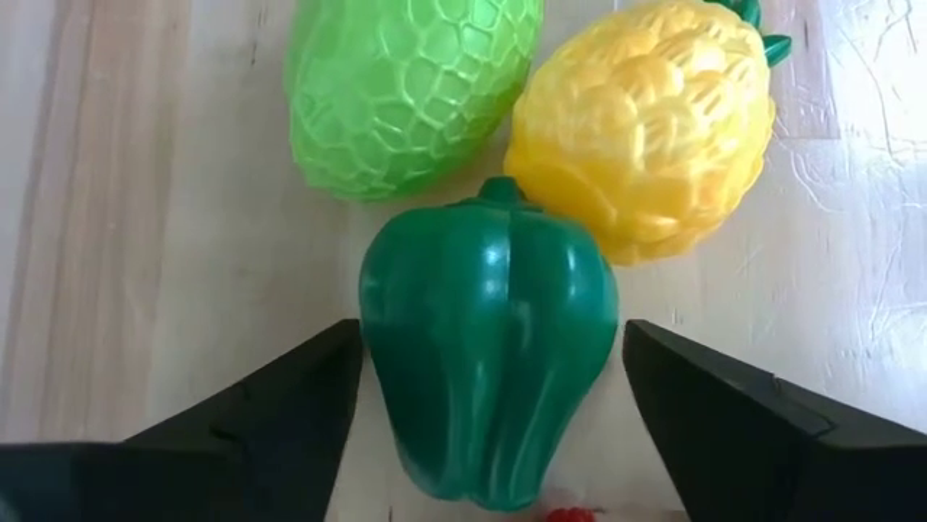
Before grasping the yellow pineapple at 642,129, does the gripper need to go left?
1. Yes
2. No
2. No

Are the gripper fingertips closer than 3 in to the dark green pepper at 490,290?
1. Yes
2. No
1. Yes

